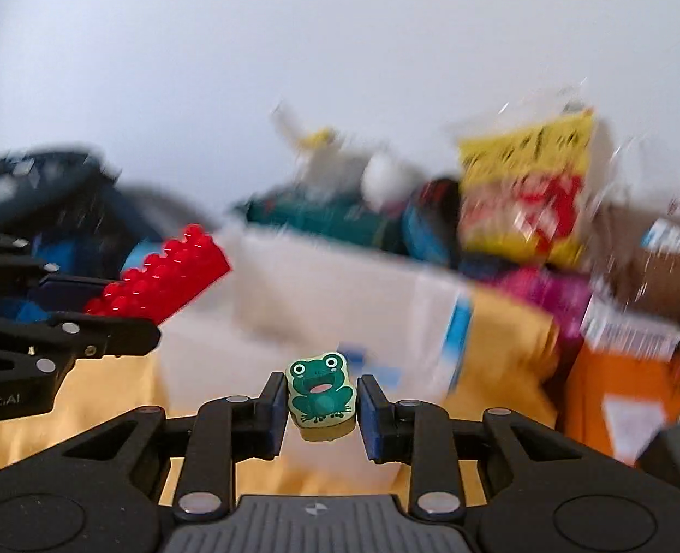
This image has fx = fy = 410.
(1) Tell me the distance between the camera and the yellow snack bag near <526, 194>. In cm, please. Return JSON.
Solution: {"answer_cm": 53.7}
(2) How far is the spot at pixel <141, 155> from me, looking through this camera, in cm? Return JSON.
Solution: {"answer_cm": 107.1}
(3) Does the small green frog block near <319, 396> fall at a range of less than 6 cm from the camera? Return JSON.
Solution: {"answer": false}
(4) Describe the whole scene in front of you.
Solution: Black gripper jaws at the bottom hold a small block with a green frog on it, and another black gripper on the left holds a red studded brick. Behind them is a blurry white open box on a yellowish-brown surface. Further back, assorted items, including a yellow and red plastic bag and an orange object, are piled in front of a pale wall.
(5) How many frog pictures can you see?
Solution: There is one frog picture in view.
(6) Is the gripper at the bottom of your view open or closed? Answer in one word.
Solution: Closed
